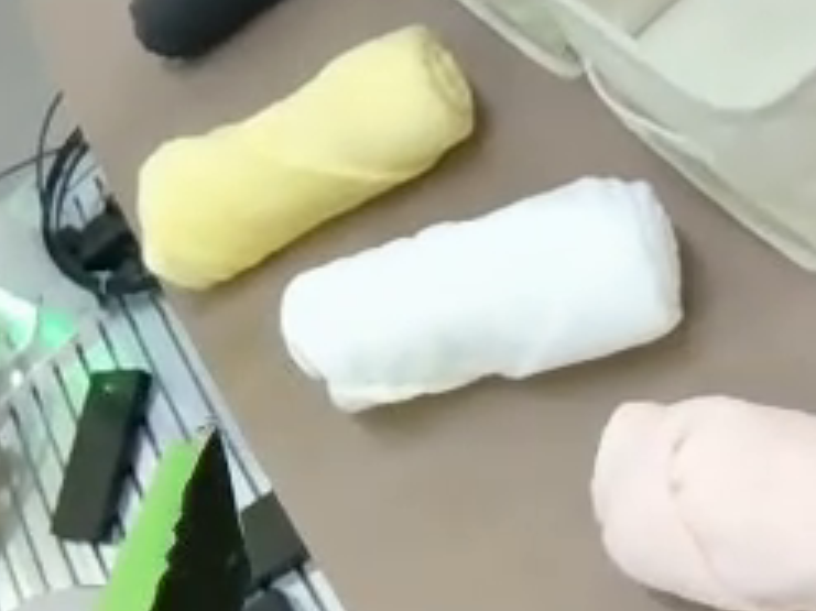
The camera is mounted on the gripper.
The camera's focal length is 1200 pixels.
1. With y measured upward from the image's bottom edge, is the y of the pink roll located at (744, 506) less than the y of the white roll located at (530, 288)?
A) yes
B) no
A) yes
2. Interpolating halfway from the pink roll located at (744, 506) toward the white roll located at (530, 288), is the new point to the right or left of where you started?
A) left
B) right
A) left
